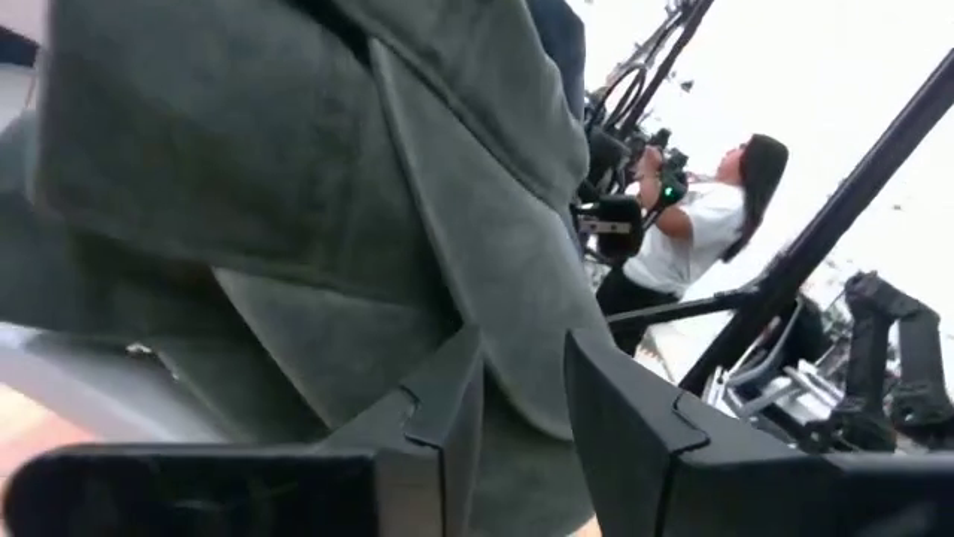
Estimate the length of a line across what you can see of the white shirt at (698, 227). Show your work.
True size ~ 54.7 cm
Edge pixels: (644, 286), (737, 187)
Size in the image = sqrt((737 - 644)**2 + (286 - 187)**2) = 136 px
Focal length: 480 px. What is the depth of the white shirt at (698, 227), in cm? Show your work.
Distance from the camera = focal length * true size / size in the image = 480 * 54.7 / 136 = 193.1 cm
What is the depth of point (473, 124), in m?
0.130
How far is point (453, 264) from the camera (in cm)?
12.1
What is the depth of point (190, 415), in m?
0.130
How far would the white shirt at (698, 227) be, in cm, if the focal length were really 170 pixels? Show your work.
Distance from the camera = focal length * true size / size in the image = 170 * 54.7 / 136 = 68.4 cm
